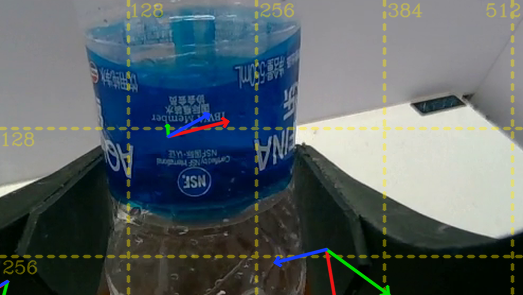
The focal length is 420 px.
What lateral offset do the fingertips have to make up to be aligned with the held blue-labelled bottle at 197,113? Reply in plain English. From here, 0.1 centimetres left.
